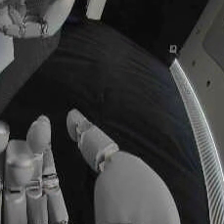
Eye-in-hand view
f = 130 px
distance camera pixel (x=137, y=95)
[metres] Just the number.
1.51

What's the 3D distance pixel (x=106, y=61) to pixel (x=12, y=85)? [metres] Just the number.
1.38

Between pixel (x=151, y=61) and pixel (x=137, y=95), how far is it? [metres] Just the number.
1.34

